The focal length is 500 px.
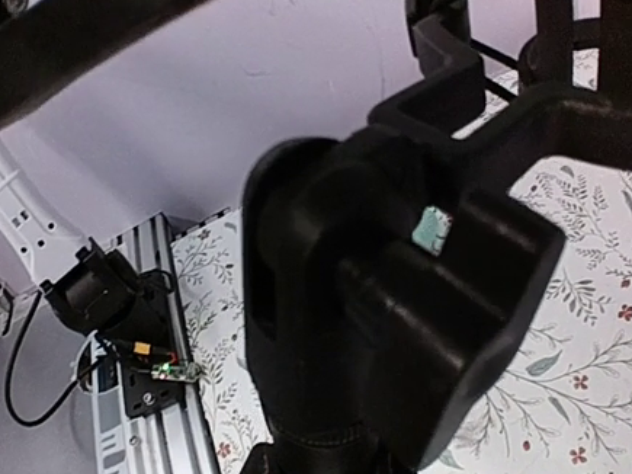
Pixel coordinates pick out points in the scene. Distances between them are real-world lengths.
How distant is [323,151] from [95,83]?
0.60 meters

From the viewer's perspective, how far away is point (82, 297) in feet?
1.39

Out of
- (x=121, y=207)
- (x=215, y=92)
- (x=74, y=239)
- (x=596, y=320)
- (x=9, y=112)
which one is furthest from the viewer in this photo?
(x=121, y=207)

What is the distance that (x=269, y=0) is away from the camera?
0.57 metres

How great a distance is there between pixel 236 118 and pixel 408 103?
620 mm

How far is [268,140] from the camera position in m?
0.69

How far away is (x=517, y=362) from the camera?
38.3 centimetres

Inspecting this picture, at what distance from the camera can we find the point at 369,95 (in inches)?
27.56

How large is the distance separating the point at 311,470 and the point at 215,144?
0.63 meters

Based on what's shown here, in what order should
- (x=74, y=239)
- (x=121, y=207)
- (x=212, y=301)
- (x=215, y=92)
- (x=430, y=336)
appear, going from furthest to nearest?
(x=121, y=207) > (x=215, y=92) > (x=212, y=301) > (x=74, y=239) > (x=430, y=336)

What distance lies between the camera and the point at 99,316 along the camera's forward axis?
440 millimetres

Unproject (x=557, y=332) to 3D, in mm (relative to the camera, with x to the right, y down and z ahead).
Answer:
(207, 84, 387)

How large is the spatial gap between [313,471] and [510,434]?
334 millimetres

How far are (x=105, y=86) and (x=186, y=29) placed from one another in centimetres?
12.5

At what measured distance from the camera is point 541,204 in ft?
1.58

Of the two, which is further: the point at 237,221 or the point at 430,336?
the point at 237,221

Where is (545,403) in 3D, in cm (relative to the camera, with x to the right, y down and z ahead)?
(18.2, 13.4, 35.1)

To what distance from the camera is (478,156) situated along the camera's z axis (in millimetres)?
54

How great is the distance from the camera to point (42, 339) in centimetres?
60.2

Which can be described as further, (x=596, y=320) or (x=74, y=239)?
(x=74, y=239)

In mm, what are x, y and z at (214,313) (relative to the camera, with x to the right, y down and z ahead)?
(-112, 85, 537)

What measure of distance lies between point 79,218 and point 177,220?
14.9 centimetres

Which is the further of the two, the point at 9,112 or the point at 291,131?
the point at 291,131
